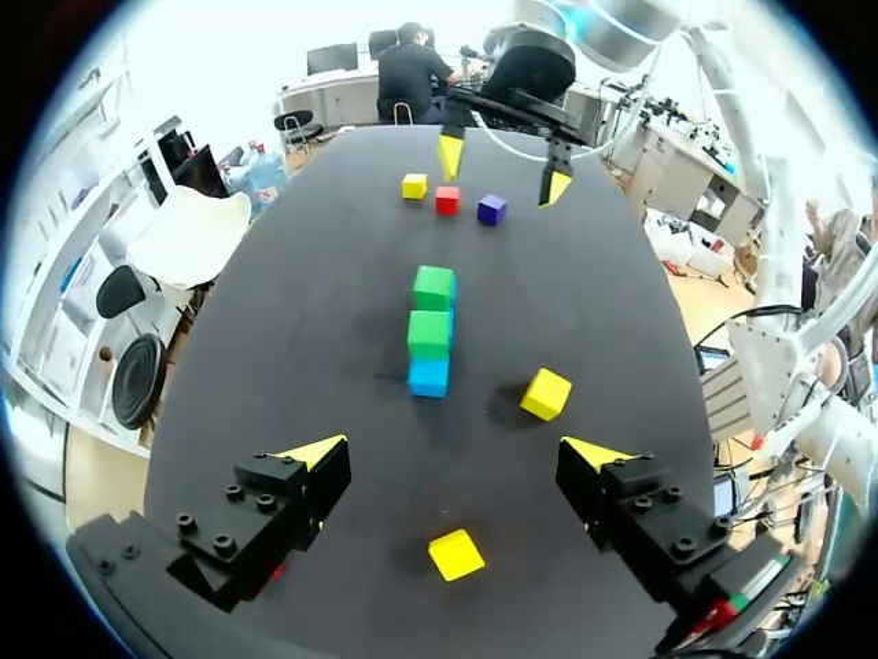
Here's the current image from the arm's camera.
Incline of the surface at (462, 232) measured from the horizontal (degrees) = 0
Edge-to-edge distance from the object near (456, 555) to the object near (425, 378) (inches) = 4.4
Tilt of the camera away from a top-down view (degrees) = 32
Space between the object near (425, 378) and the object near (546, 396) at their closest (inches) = 2.5
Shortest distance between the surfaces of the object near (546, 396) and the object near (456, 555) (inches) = 4.6
